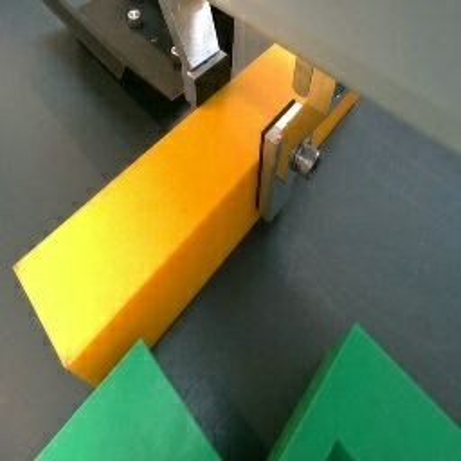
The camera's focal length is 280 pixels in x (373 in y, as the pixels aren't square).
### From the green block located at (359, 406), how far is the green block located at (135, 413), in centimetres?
About 6.9 centimeters.

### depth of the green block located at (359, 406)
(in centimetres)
About 8.7 centimeters.

